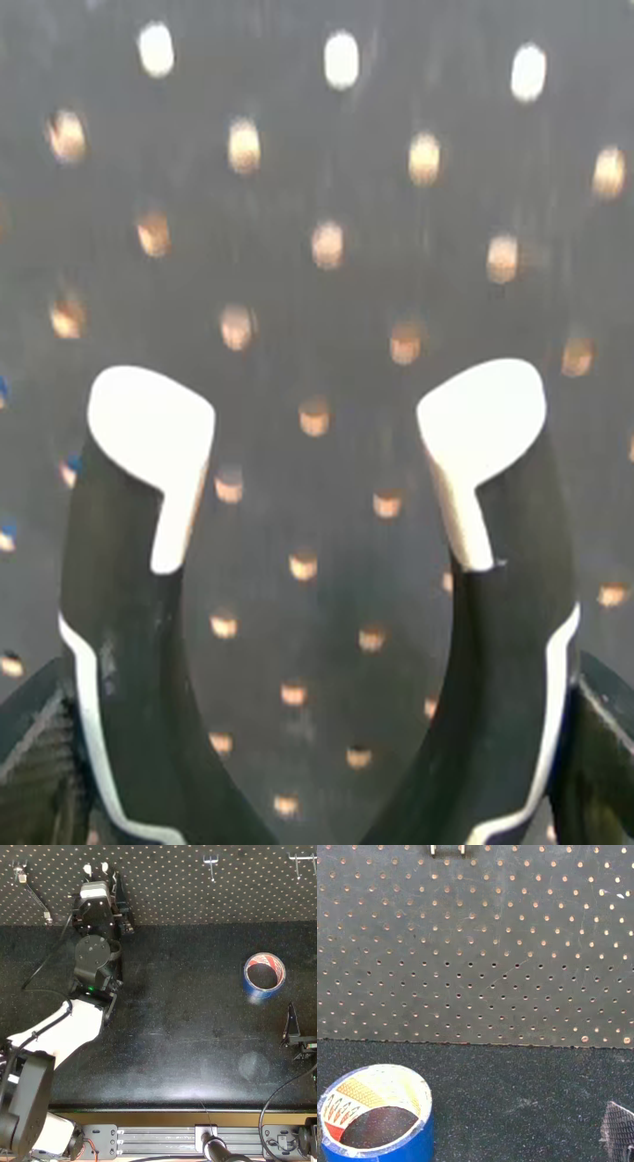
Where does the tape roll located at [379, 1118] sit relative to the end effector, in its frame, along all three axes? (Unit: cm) 8.0 to the left / 14.5 down / 12.9 forward
